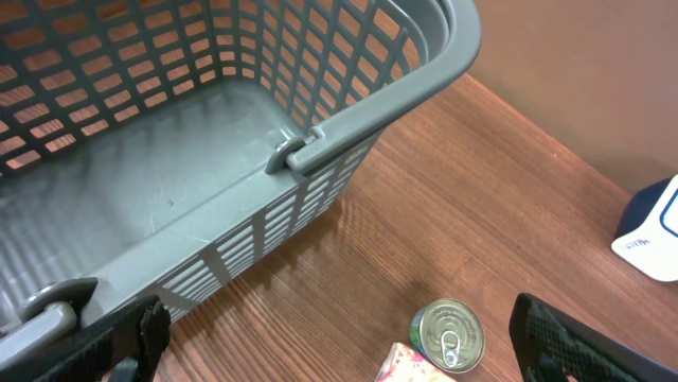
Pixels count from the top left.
Suppose you stand behind the camera facing the same way. Which shoulder, right or left, is the basket at pixel column 198, row 111 closer to?

Left

After spinning the image a half circle, would the basket at pixel column 198, row 111 lie right or left of centre?

Right

